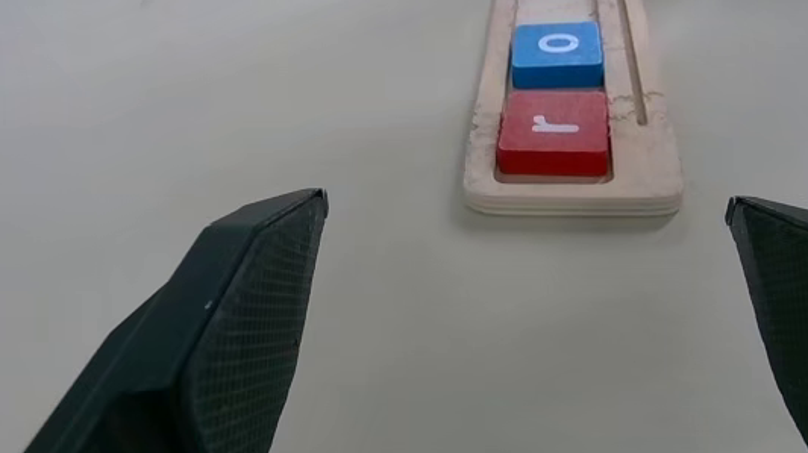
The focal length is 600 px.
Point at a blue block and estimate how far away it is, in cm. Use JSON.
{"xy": [554, 55], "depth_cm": 20.2}
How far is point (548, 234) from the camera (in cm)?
15.9
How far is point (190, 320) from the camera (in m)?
0.061
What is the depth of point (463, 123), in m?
0.198
